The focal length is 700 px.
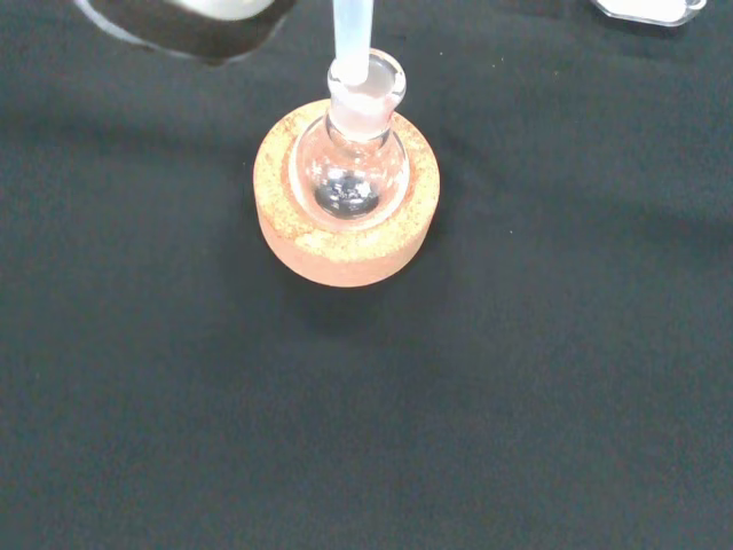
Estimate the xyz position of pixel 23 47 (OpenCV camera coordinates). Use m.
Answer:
(-0.164, -0.108, 0.334)

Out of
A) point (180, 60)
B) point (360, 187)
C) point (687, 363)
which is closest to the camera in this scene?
point (360, 187)

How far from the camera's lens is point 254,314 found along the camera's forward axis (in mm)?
298

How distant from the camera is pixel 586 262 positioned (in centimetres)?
32.1

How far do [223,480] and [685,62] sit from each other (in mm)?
307

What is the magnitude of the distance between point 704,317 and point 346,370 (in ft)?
0.53

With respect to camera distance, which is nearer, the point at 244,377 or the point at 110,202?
the point at 244,377

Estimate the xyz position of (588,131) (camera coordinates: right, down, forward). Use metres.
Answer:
(0.107, -0.071, 0.346)

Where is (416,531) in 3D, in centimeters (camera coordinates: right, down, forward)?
(1.8, 9.9, 27.3)

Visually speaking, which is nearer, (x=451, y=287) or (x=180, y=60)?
(x=451, y=287)

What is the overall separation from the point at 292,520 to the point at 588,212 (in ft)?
0.63

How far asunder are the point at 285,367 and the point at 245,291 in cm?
3.8

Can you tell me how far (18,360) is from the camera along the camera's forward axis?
0.28 m

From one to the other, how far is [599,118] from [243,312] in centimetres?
19.9

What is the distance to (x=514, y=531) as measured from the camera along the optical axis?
0.28 meters

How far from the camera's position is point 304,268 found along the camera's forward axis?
0.30 m

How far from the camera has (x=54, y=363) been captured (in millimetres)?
283

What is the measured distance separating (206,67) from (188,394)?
0.16 m

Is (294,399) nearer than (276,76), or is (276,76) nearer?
(294,399)

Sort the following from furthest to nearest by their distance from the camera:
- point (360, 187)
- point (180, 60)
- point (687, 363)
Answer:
point (180, 60)
point (687, 363)
point (360, 187)

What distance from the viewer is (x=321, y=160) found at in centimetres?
27.6

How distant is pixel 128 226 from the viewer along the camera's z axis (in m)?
0.31

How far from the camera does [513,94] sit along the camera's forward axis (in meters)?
0.35
